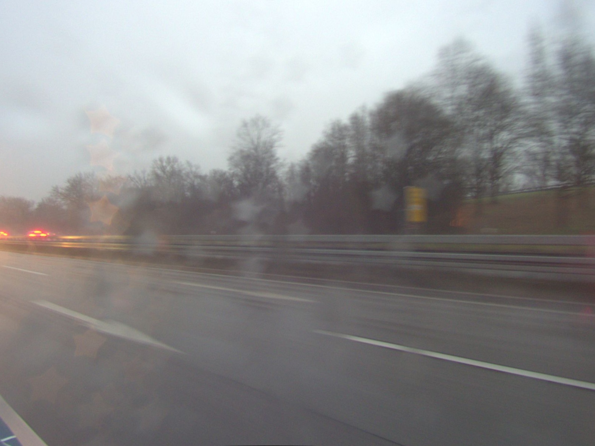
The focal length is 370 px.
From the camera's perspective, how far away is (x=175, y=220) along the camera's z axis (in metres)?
59.0

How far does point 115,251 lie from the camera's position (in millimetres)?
18855

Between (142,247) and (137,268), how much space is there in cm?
271

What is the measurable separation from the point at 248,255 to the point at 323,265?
2697 mm

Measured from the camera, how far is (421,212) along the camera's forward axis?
89.6 feet

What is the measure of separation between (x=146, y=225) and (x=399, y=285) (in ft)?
184

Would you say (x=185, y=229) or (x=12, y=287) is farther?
(x=185, y=229)

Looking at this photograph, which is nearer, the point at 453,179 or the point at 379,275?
the point at 379,275

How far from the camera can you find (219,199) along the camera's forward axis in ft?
176

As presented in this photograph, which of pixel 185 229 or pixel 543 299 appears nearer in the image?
pixel 543 299

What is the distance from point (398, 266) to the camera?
33.9 ft

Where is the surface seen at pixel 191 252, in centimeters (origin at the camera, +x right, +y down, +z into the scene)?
(-432, 119, 1482)

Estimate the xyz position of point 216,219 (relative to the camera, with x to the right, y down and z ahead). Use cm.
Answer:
(-1087, -40, 4928)

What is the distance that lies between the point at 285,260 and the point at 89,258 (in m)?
12.3

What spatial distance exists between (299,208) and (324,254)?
42.3 meters

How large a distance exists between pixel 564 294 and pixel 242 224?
142 ft

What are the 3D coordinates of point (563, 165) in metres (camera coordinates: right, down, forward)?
(19.10, -4.06, 28.15)

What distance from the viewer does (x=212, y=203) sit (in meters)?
58.7

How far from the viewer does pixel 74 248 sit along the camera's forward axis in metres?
22.4

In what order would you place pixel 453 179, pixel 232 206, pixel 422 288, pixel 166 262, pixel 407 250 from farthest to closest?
pixel 232 206, pixel 453 179, pixel 166 262, pixel 407 250, pixel 422 288

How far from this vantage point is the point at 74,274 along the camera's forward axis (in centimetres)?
1252

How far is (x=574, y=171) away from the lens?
28.5 m

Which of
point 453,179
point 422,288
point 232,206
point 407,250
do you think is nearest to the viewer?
point 422,288
